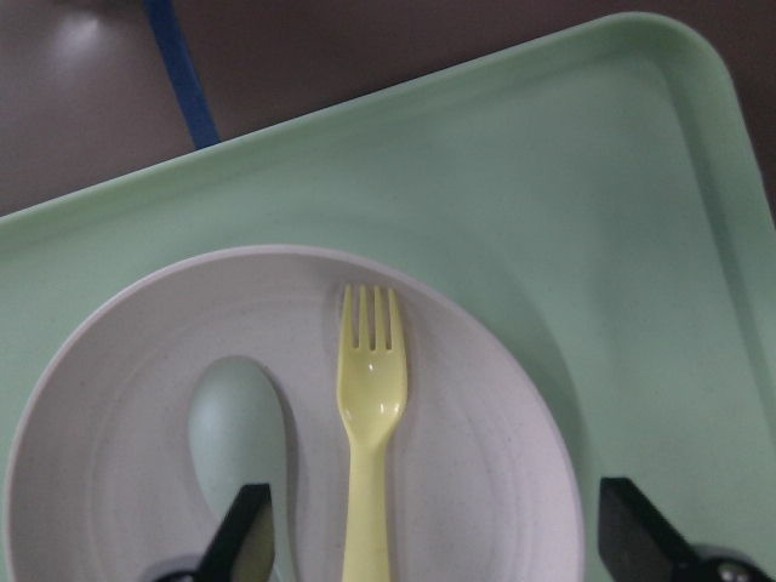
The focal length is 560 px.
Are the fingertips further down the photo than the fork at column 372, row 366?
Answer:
yes
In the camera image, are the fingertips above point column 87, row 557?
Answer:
yes
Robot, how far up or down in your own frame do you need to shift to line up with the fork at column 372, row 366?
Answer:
up: 28 mm
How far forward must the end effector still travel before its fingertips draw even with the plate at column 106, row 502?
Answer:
46 mm
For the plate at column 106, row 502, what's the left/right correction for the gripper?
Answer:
left: 119 mm
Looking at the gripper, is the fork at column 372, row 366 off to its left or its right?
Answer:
left
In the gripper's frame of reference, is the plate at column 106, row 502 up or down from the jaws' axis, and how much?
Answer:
down: 26 mm
